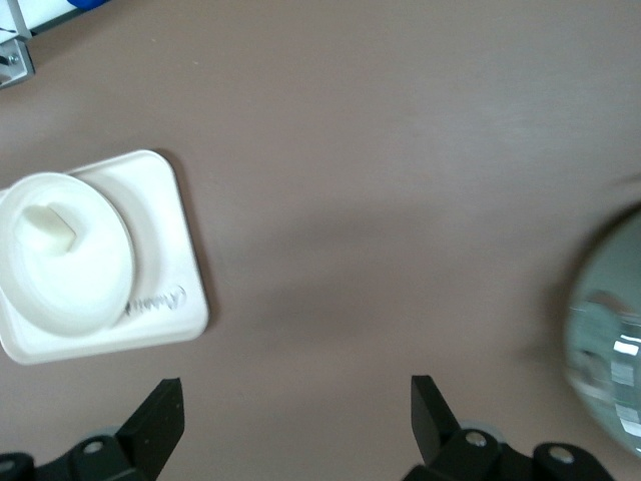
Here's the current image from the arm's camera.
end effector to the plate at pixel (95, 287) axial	31cm
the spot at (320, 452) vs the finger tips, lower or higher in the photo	Lower
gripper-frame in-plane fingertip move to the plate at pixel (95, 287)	Left: 26cm, down: 3cm
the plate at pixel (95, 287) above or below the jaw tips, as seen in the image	Above
